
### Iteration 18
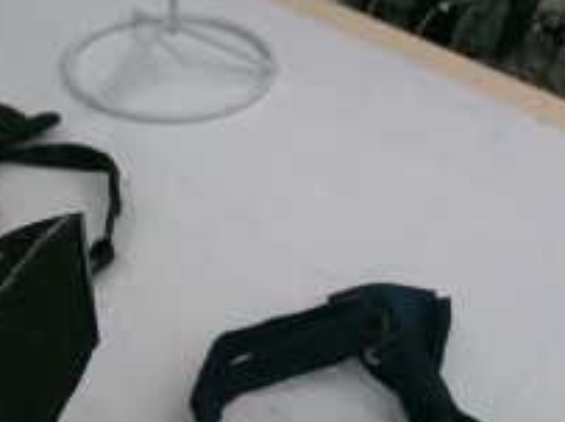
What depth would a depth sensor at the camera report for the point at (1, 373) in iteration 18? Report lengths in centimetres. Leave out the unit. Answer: 7.0

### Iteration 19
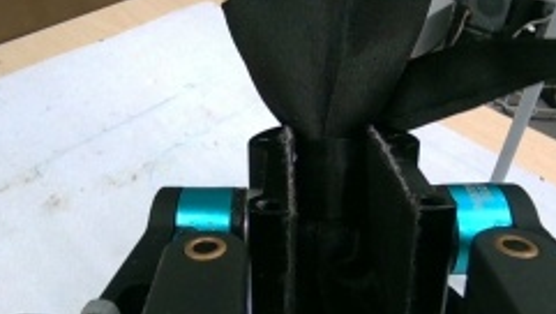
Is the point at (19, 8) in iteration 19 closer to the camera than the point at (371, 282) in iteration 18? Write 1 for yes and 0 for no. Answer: 0
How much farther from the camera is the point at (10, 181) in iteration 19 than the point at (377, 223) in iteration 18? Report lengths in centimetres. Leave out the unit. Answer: 5.6
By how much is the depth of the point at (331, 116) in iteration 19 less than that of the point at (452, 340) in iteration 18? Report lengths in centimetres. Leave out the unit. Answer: 15.1
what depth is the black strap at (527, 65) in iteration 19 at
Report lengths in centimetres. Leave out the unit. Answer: 8.8
